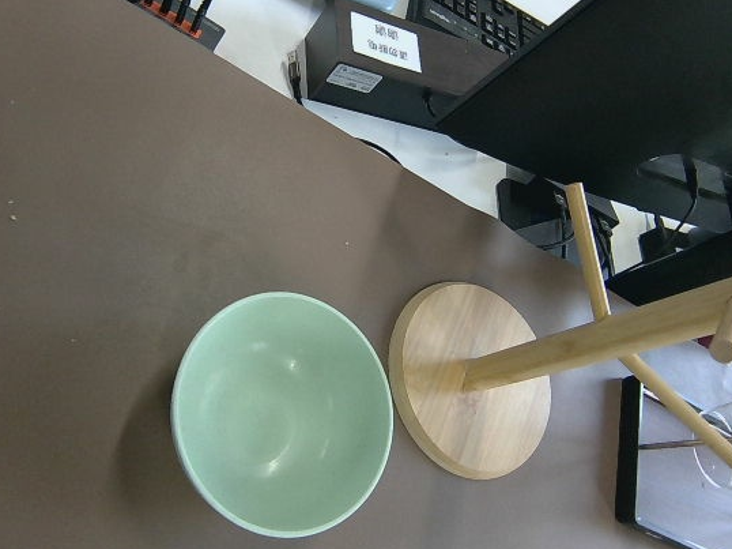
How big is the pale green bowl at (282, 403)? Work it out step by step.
True size ≈ 13.1 cm
Opposite edges: (282, 293), (282, 536)
Size in pixels = 536 − 293 = 243 px
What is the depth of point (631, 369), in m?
0.372
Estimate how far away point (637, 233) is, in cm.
83.0
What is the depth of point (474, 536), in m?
0.445
